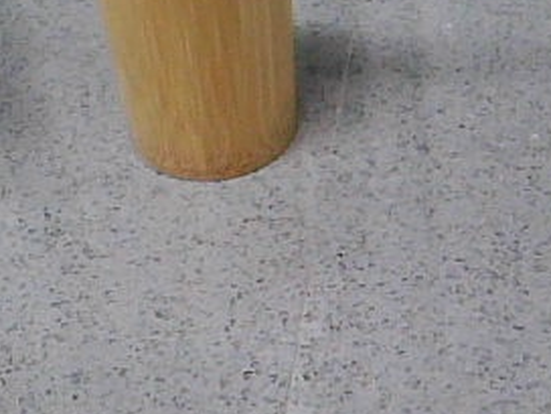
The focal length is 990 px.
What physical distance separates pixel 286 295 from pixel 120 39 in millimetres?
121

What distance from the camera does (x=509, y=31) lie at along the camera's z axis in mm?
508

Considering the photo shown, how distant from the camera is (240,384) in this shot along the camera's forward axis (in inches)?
14.43

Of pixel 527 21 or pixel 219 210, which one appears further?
pixel 527 21

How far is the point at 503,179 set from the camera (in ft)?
1.42

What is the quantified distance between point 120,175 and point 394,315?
0.14 metres

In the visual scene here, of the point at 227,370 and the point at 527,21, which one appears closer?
the point at 227,370

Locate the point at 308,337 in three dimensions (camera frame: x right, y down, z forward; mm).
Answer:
(13, 49, 379)

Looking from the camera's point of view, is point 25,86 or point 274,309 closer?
point 274,309

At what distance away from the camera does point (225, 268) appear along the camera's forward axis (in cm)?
40.5

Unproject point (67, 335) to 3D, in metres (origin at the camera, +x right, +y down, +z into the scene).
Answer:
(-0.078, 0.048, 0.386)

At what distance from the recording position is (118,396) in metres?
0.37

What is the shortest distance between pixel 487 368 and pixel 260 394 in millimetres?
83

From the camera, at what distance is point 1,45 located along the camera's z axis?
52.1 cm

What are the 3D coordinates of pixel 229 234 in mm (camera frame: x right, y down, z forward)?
(-19, 11, 418)

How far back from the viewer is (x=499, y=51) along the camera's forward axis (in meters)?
0.50

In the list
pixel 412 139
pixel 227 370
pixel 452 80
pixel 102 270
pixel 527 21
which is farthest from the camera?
pixel 527 21

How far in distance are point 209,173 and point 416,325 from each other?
4.58 inches

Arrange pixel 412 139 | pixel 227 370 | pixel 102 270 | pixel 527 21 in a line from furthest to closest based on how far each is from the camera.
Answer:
pixel 527 21 → pixel 412 139 → pixel 102 270 → pixel 227 370

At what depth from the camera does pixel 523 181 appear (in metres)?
0.43

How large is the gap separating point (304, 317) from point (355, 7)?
0.692ft

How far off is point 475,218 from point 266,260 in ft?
0.29

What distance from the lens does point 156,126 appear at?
1.389 feet
